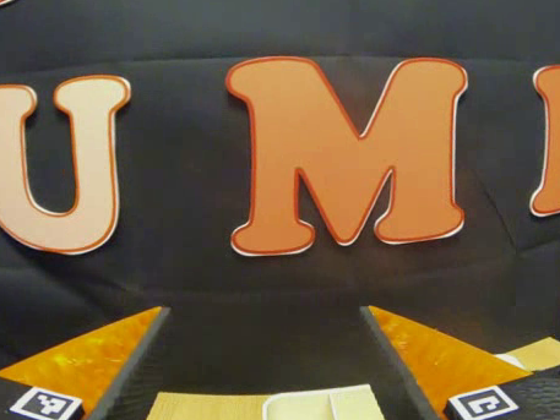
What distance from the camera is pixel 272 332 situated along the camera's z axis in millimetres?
648

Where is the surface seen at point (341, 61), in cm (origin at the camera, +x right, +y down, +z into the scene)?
(9.3, -24.3, 53.1)

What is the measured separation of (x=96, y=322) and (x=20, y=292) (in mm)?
164

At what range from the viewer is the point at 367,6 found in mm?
515

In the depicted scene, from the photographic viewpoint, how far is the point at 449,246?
0.612m

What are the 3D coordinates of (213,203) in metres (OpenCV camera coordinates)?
(-0.097, -0.009, 0.570)

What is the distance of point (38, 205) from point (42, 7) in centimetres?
38.7

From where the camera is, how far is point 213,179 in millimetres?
563

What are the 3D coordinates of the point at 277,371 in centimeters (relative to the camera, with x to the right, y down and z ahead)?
(0.0, 34.8, 68.1)

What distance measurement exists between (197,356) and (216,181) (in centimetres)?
37.6

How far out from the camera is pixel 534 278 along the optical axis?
2.116 feet

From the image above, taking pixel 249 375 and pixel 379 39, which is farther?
pixel 249 375

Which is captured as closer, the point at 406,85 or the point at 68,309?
the point at 406,85

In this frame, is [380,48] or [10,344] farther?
[10,344]

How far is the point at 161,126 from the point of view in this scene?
0.545 metres

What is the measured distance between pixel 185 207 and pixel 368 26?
41.8 centimetres

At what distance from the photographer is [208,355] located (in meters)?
0.665

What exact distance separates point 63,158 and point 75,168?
2.9cm

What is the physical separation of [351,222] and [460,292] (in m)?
0.271

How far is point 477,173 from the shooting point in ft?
1.918

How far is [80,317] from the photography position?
64.0cm
